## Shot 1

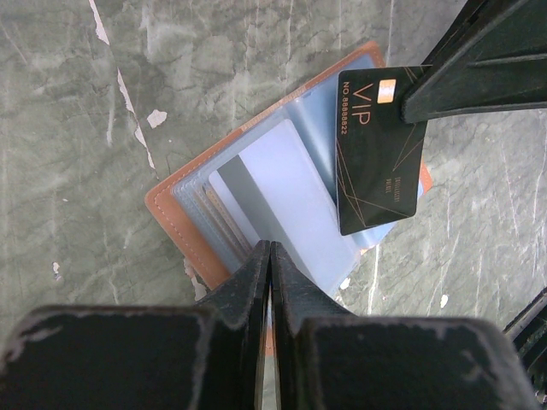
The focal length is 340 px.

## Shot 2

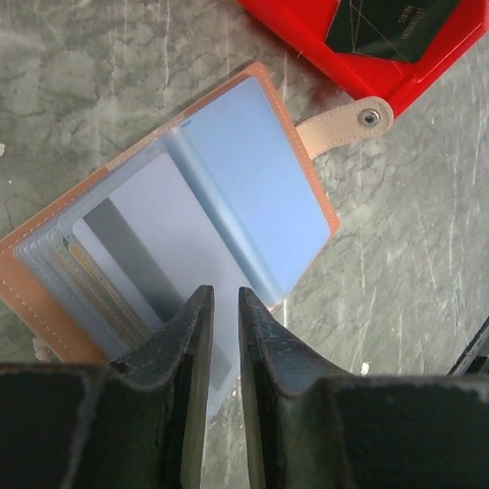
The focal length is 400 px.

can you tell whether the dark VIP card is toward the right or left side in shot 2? Right
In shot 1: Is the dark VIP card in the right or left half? Right
